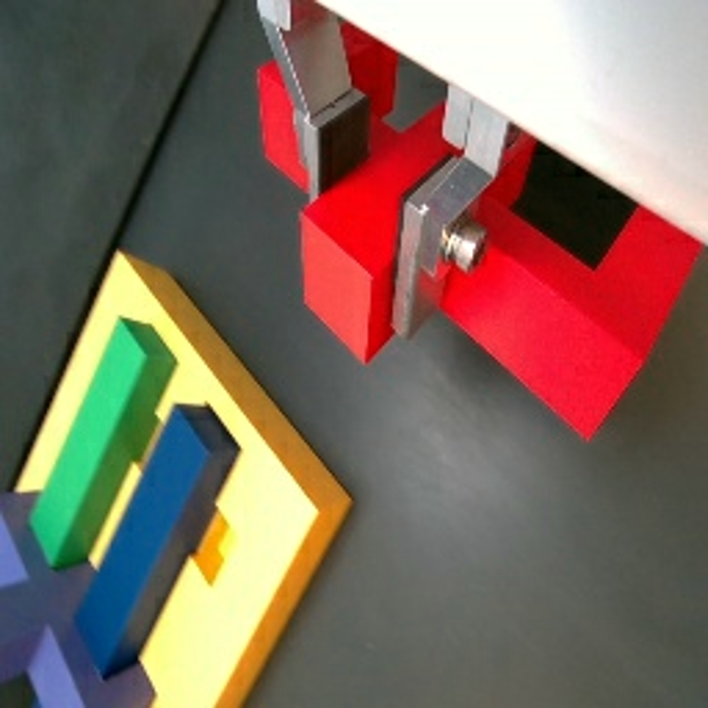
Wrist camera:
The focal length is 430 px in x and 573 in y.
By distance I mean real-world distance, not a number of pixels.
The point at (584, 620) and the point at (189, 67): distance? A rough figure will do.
Close to 0.45 m.
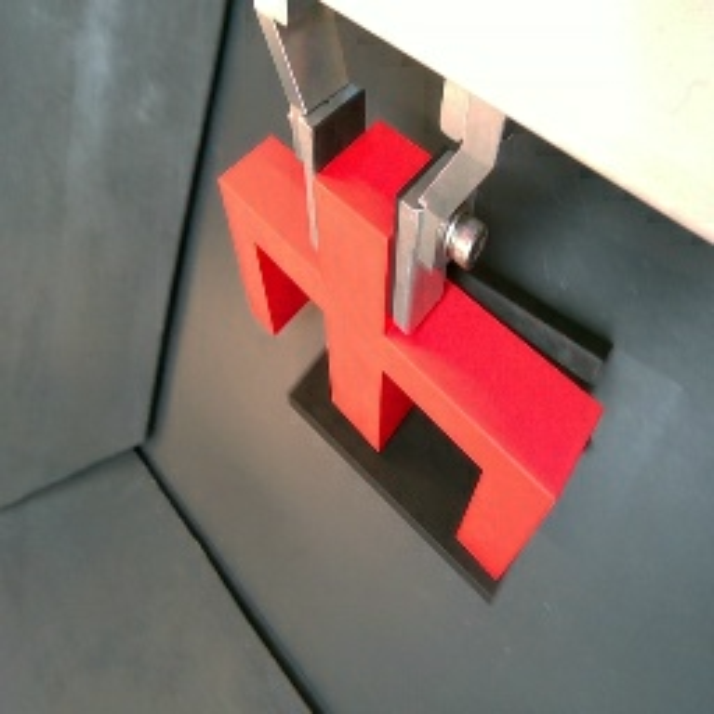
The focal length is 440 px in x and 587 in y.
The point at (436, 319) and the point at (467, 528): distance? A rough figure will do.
Close to 0.06 m.
